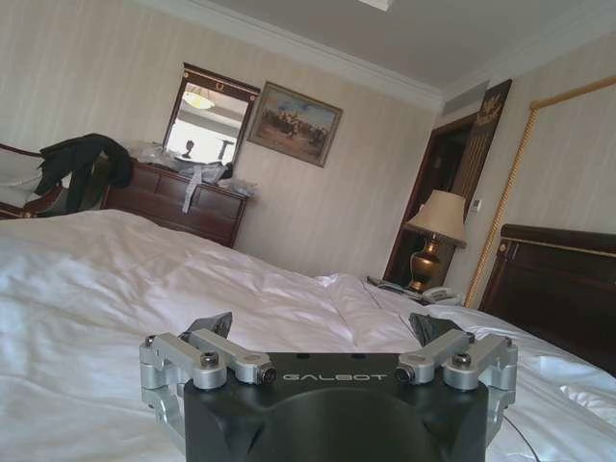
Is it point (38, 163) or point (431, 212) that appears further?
point (38, 163)

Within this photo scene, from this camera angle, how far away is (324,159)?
12.590ft

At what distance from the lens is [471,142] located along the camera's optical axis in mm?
3008

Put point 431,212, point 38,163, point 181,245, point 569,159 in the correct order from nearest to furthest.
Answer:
point 181,245 < point 569,159 < point 431,212 < point 38,163

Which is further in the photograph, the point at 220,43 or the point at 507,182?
the point at 220,43

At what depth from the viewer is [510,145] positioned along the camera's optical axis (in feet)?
8.23

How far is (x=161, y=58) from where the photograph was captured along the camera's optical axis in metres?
3.59

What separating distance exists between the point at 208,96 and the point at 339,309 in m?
3.00

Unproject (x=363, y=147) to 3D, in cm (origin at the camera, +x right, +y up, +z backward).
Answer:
(61.8, 88.6, -387.7)

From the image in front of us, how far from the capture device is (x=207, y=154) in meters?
3.67

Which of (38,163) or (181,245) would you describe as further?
(38,163)

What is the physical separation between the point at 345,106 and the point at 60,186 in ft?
8.70

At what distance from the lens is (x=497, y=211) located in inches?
95.04

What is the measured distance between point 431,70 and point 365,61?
0.66m

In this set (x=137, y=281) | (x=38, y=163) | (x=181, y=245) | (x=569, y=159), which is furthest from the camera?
(x=38, y=163)

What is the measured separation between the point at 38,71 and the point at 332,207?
307.3 cm

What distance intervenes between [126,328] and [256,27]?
145.87 inches

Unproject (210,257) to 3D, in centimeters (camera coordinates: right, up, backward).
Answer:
(-37.4, -9.6, -151.5)

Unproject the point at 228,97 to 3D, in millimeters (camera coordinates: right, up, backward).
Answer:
(-726, 1324, -3650)

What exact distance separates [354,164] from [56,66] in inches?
117.85

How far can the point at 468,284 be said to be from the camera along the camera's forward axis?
8.140ft

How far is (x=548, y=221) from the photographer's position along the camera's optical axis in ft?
6.47

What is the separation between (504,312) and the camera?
202.4cm
